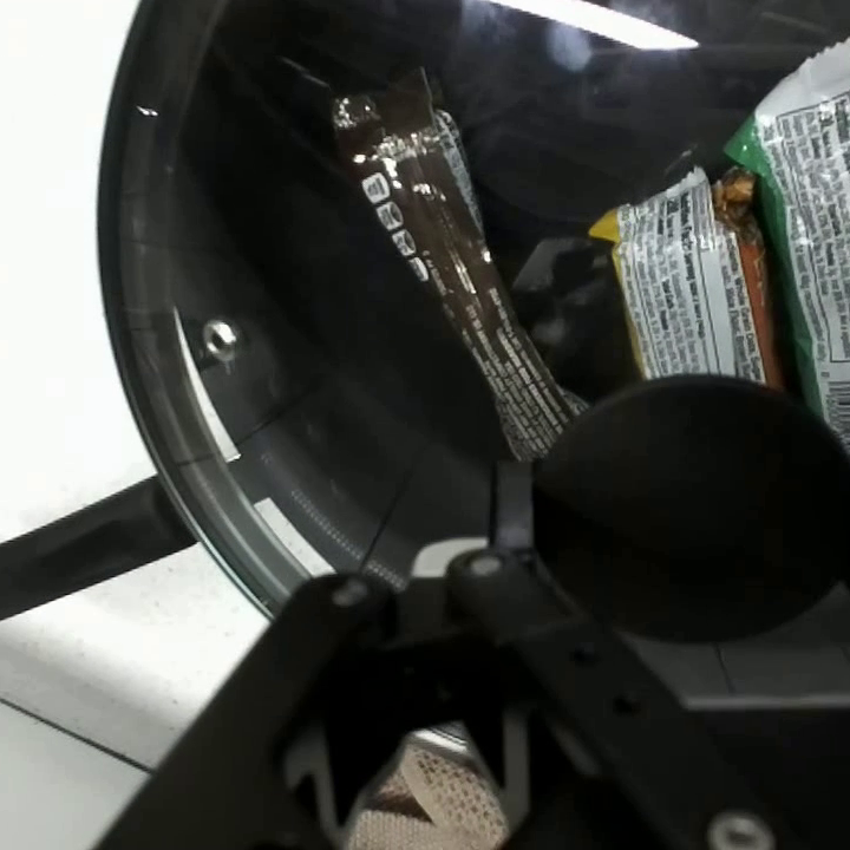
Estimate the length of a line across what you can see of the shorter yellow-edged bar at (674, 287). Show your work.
True size ≈ 3.9 cm
Edge pixels: (624, 294), (766, 275)
Apparent size = √((766 − 624)² + (294 − 275)²) = 143 px
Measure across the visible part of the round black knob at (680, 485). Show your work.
True size ≈ 5.1 cm
Edge pixels: (622, 393), (771, 627)
Apparent size = √((771 − 622)² + (627 − 393)²) = 277 px
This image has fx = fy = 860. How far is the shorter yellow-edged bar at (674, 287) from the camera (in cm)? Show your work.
Depth = focal length × true size ÷ apparent size = 860 × 3.9 ÷ 143 = 23.5 cm
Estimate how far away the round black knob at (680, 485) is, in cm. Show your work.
Depth = focal length × true size ÷ apparent size = 860 × 5.1 ÷ 277 = 15.8 cm
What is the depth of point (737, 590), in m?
0.157
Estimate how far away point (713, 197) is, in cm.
23.6
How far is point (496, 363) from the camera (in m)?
0.257
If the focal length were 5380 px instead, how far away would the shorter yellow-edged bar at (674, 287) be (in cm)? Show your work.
Depth = focal length × true size ÷ apparent size = 5380 × 3.9 ÷ 143 = 146.7 cm
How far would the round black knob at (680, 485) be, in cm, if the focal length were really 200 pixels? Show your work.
Depth = focal length × true size ÷ apparent size = 200 × 5.1 ÷ 277 = 3.7 cm
